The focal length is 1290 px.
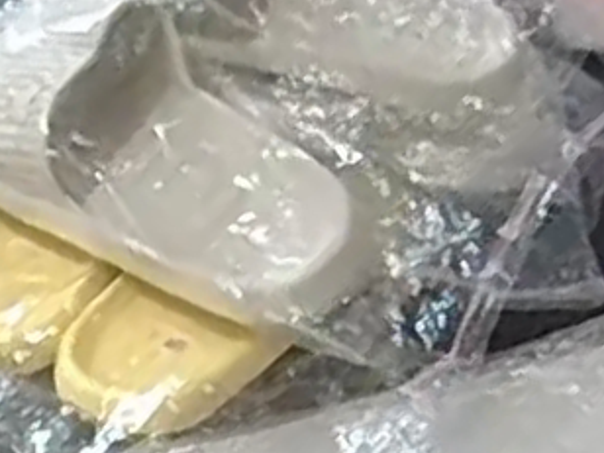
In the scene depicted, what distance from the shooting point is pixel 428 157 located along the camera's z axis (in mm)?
645

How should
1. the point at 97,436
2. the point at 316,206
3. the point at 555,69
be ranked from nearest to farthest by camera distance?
the point at 97,436 → the point at 316,206 → the point at 555,69

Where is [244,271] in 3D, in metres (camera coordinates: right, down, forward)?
(-0.027, 0.021, 0.592)

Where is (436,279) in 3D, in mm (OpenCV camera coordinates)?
(63, 25, 607)

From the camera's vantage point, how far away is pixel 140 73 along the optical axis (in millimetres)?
642

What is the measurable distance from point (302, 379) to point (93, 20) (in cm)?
20.8

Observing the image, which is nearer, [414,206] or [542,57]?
[414,206]

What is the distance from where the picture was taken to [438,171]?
645 mm

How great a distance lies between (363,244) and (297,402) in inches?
3.38

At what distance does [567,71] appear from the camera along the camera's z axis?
0.697 meters

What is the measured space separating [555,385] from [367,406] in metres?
0.089

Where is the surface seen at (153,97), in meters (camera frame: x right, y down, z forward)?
(-0.074, -0.064, 0.645)

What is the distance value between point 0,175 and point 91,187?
0.065 m

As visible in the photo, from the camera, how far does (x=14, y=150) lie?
24.90 inches

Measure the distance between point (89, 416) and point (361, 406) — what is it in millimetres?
122

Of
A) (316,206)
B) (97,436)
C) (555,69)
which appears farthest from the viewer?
(555,69)

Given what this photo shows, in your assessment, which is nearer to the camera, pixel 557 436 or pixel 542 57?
pixel 557 436

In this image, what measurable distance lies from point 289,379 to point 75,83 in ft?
0.599

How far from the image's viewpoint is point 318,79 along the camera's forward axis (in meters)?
0.655

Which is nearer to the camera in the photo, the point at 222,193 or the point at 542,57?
the point at 222,193

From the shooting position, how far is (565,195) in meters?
0.657

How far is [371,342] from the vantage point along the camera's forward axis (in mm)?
568

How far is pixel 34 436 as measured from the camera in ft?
1.806
